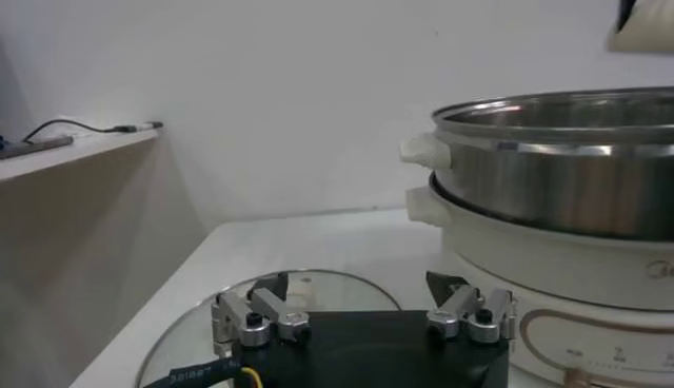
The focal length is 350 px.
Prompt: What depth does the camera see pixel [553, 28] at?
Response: Around 59 cm

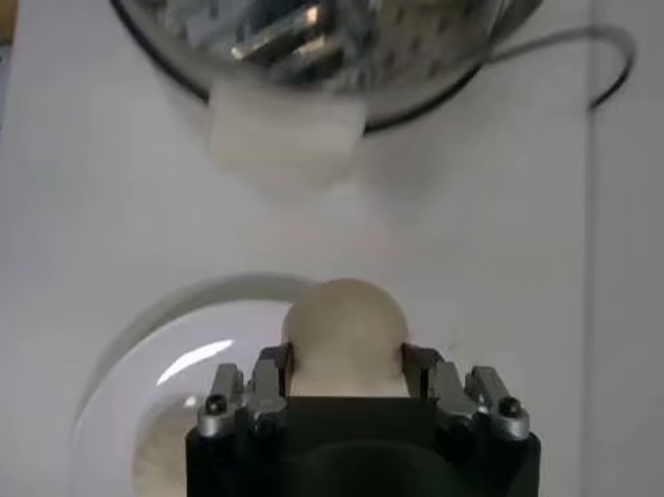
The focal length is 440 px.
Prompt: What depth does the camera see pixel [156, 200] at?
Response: Around 43 cm

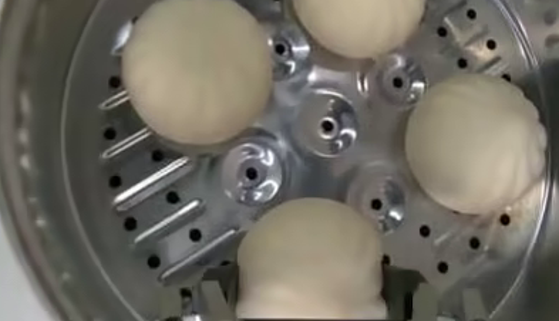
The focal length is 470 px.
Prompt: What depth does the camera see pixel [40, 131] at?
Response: Around 21 cm

